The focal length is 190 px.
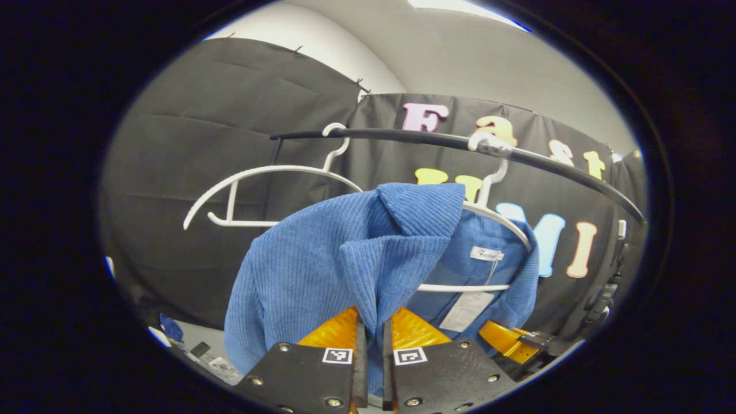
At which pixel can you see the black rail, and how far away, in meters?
(437,140), 0.192 meters

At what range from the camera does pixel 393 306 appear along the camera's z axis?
4.09 inches

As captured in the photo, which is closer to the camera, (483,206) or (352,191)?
(483,206)

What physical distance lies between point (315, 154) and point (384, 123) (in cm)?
51.2

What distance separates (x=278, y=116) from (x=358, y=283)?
3.391 ft

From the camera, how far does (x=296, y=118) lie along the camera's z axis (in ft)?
2.88

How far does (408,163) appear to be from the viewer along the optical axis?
97.4cm

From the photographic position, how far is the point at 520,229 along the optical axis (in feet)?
0.59

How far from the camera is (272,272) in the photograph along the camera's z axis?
133 mm

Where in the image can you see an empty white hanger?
(259, 190)

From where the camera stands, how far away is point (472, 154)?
2.577 ft

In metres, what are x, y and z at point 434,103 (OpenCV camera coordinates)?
(0.435, -0.776, 0.923)

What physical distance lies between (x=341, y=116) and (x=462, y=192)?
4.237 feet

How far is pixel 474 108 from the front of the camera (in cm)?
78.2

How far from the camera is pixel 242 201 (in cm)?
75.7

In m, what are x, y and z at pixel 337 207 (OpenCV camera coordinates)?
(-0.022, -0.003, 0.136)

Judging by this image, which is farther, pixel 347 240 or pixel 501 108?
pixel 501 108

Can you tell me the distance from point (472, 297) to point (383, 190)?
0.772ft

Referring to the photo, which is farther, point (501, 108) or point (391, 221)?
point (501, 108)
